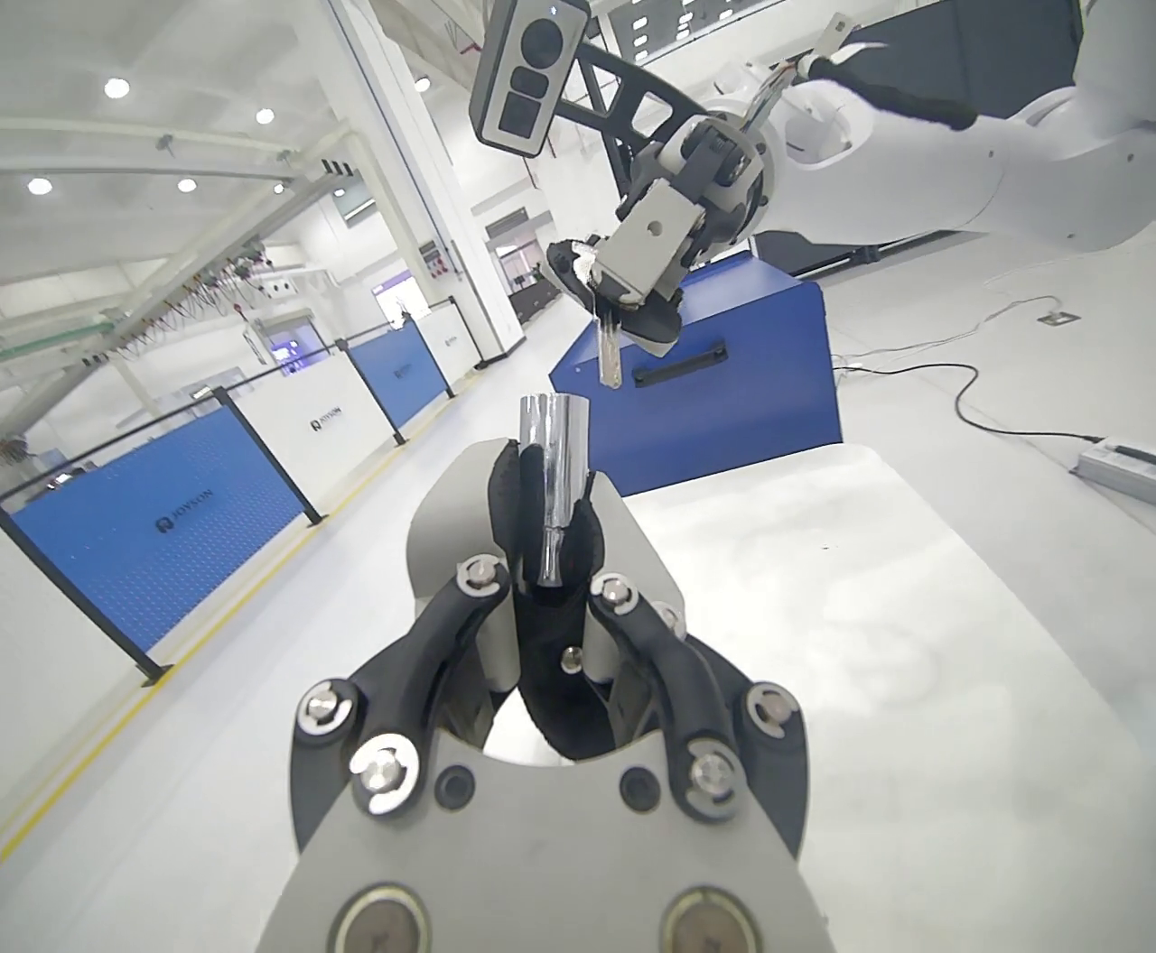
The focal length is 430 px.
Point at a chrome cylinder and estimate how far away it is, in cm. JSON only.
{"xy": [555, 432], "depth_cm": 11.7}
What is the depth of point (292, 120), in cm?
437.3
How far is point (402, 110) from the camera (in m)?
4.053
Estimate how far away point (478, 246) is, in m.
5.391
